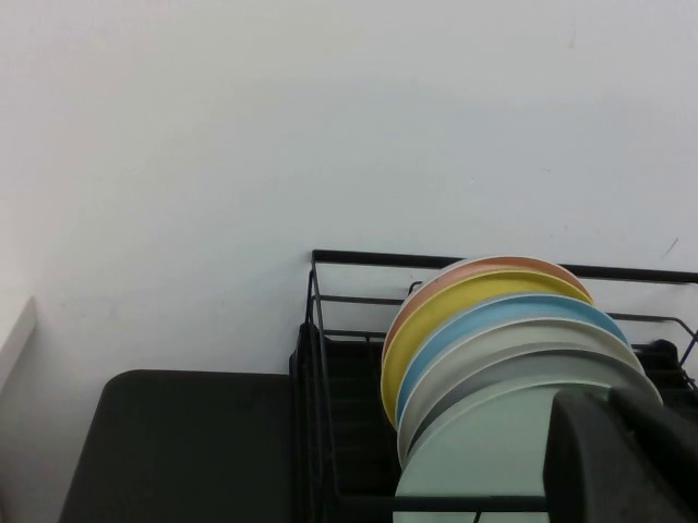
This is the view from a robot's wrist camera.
### How far apart are the dark block at pixel [196, 452] and point [548, 51] in real space, point to point? Report lengths in centimetres. Number only.
48.4

### Checking: how far is the dark block at pixel [196, 452] from my camera right now? Report lengths in centimetres. Number only.
60.3

### Point [383, 336] is further than point [284, 109] by how much? Report lengths in centimetres. Number only.
14.4

